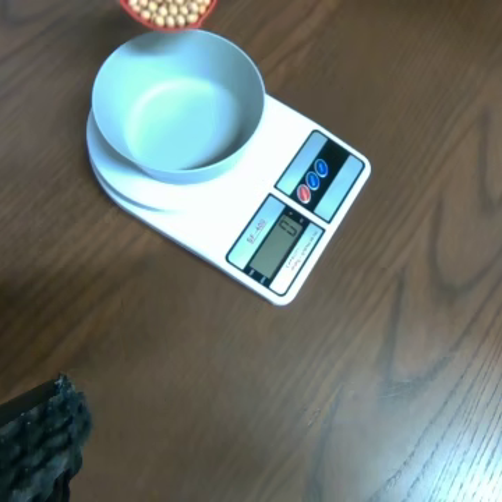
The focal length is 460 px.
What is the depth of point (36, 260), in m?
0.354
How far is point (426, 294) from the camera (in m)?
0.384
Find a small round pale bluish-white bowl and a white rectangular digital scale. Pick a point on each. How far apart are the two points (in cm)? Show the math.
Small round pale bluish-white bowl: at (179, 84), depth ~ 36.5 cm
White rectangular digital scale: at (257, 218), depth ~ 36.4 cm
Gap across the image ~ 12.6 cm
Depth gap = 36.5 - 36.4 = 0.1 cm
Straight-line distance = sqrt(gap across the image**2 + depth gap**2) = sqrt(12.6**2 + 0.1**2) = 12.6 cm
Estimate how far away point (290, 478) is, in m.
0.328
